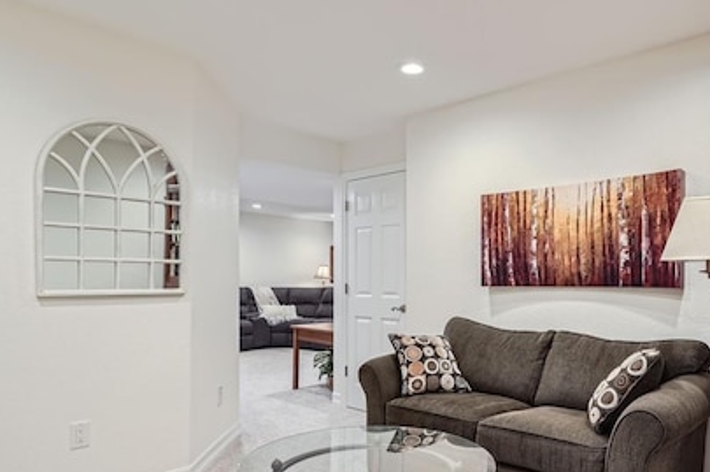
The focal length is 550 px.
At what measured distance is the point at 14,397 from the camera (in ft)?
8.33

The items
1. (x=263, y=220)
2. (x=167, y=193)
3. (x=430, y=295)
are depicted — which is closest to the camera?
(x=167, y=193)

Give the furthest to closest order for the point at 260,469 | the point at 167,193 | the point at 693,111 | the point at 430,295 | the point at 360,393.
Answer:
the point at 360,393
the point at 430,295
the point at 167,193
the point at 693,111
the point at 260,469

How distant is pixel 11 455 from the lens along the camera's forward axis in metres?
2.51

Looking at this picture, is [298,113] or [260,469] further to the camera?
[298,113]

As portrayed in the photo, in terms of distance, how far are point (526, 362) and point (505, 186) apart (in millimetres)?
1148

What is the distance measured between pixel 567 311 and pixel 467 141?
4.37ft

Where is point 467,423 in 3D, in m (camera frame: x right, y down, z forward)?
(0.52, 0.86, 2.40)

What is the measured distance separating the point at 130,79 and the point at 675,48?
273 centimetres

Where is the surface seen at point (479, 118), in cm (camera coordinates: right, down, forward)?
(83, -77, 357)

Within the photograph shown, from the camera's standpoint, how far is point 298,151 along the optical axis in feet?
15.1

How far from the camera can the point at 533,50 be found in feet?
9.21

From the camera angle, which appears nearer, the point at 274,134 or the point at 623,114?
the point at 623,114

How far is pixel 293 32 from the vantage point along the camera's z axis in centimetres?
279

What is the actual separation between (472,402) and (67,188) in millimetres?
2167

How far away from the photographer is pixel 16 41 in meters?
2.65

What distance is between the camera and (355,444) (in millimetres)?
2168

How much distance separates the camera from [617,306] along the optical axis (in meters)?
2.76

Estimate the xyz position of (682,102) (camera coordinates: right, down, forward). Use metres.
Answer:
(1.64, -0.67, 2.59)

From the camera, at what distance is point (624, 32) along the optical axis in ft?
8.38

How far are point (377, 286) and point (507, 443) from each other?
2.36m

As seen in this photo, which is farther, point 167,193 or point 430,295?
point 430,295

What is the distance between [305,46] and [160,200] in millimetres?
1102
